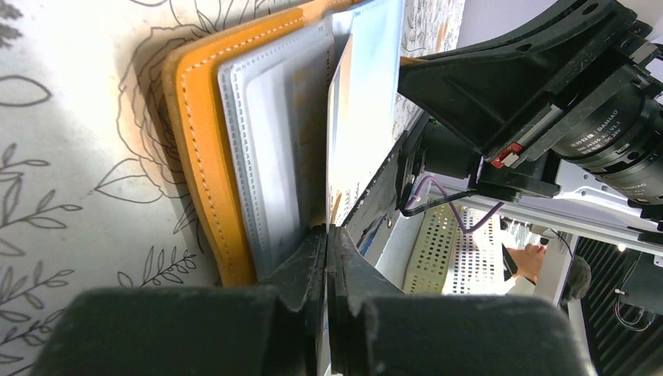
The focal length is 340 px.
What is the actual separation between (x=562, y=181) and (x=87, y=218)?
417 millimetres

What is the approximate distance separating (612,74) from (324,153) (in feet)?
0.534

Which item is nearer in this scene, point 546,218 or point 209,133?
point 209,133

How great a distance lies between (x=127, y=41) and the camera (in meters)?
0.063

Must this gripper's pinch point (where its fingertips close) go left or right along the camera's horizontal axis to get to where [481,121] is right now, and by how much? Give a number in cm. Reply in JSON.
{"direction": "right", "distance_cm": 9.9}

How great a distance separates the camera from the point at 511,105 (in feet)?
0.681

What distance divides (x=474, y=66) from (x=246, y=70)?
6.72 inches

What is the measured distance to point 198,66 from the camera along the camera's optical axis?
0.070m

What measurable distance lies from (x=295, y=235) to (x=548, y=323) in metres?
0.105

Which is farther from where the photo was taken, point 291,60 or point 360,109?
point 360,109

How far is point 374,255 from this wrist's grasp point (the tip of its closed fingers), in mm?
196

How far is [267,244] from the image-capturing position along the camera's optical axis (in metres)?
0.112

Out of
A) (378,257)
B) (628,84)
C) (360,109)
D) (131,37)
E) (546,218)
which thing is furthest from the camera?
(546,218)

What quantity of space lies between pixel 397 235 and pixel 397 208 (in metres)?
0.109

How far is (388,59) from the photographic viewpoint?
0.180 meters

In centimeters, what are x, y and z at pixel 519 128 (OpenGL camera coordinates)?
(11.5, 3.9, -20.6)

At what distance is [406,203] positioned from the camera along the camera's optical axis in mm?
368

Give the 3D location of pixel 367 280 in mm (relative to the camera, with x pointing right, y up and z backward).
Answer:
(9, -22, -85)

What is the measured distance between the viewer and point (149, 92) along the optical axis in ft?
0.231

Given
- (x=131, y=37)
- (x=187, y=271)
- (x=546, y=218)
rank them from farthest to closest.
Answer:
(x=546, y=218) → (x=187, y=271) → (x=131, y=37)

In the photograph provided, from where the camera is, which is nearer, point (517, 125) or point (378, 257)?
point (517, 125)

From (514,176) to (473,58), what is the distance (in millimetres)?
195

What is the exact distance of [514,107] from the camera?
0.682 ft

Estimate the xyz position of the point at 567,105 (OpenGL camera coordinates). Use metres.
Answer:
(0.136, 0.050, -0.193)

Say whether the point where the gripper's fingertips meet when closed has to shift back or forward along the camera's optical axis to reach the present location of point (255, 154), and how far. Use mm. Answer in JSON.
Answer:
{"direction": "back", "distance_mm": 56}

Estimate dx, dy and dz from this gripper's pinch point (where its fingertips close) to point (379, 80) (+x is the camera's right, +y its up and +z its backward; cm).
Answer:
(2.7, 7.8, -3.1)

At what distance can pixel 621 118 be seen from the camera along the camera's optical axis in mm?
198
